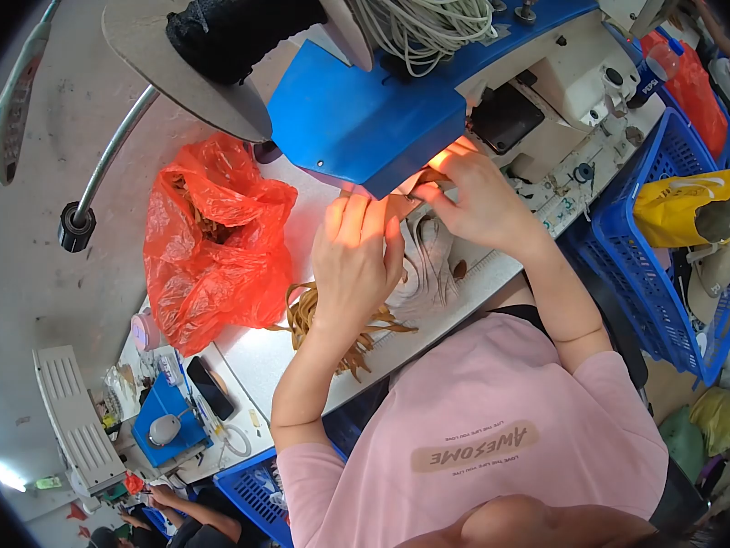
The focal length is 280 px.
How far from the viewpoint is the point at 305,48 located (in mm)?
163

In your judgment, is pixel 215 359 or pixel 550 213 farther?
pixel 215 359

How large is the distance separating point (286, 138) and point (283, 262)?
0.325m

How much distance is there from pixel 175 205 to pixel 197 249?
8.4 cm

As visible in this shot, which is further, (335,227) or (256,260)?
(256,260)

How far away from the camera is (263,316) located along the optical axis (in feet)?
1.616

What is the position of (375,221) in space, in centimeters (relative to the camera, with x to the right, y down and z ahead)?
(0.9, -4.5, 23.7)

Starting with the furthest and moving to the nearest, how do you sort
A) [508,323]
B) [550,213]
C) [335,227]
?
[508,323] → [550,213] → [335,227]

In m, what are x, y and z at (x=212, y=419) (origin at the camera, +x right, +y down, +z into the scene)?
(-0.381, 0.359, 0.553)

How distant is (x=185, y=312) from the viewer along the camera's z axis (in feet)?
1.391

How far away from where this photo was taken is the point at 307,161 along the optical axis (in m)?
0.162

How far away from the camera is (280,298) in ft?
1.606

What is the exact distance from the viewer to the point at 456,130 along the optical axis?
16.3 cm

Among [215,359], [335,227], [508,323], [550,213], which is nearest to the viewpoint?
[335,227]

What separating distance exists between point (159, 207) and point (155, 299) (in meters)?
0.179

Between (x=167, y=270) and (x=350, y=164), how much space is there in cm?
47.6

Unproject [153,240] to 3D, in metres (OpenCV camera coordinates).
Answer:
(-0.399, -0.062, 0.414)

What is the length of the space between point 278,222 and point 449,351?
317 millimetres

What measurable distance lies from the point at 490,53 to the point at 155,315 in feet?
2.100

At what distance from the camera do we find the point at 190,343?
43.8 cm

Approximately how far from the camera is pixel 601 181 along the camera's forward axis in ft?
1.117

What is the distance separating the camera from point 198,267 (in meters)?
0.438
